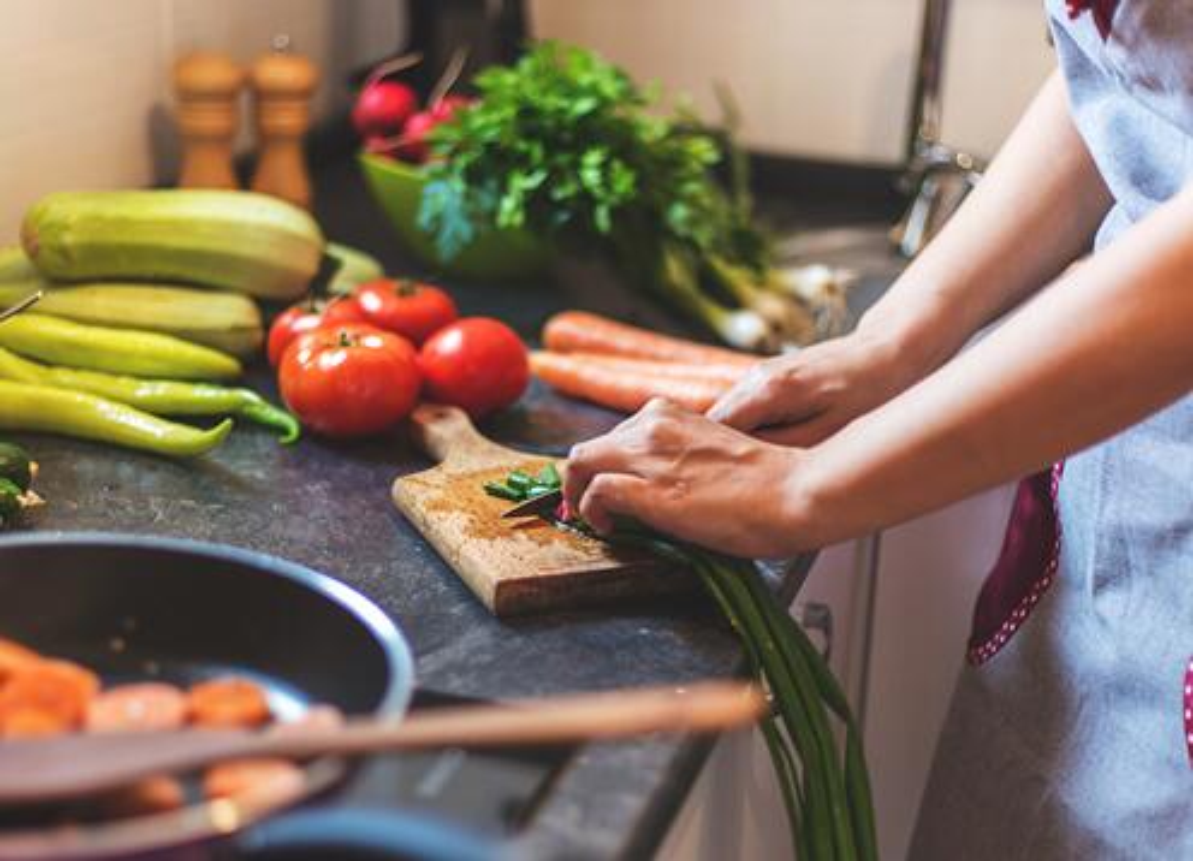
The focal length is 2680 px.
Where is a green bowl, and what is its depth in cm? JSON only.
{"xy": [475, 256], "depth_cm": 214.2}
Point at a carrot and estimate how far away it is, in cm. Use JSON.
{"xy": [631, 342], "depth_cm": 197.0}
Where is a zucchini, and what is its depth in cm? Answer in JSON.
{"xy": [176, 239], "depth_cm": 190.5}
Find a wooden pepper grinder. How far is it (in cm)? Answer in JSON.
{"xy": [282, 121], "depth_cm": 220.2}
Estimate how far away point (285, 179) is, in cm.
222.0
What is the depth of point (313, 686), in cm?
145.4
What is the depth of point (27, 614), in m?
1.48
